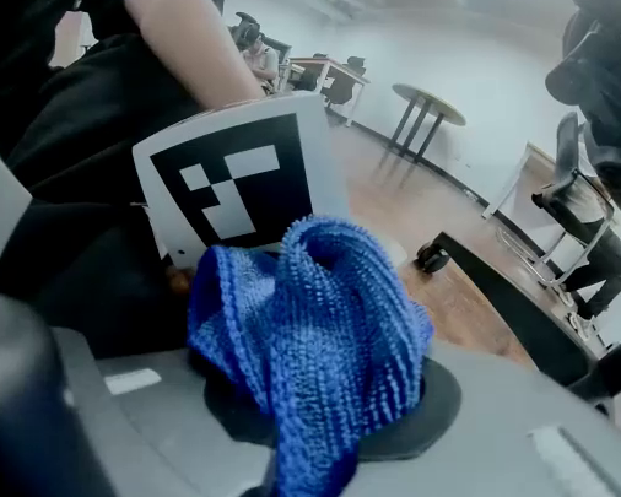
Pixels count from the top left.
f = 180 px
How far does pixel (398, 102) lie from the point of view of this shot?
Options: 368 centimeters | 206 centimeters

206 centimeters

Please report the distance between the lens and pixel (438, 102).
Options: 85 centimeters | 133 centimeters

133 centimeters

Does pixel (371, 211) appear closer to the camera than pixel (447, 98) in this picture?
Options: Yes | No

Yes

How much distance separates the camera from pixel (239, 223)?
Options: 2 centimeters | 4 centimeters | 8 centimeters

8 centimeters

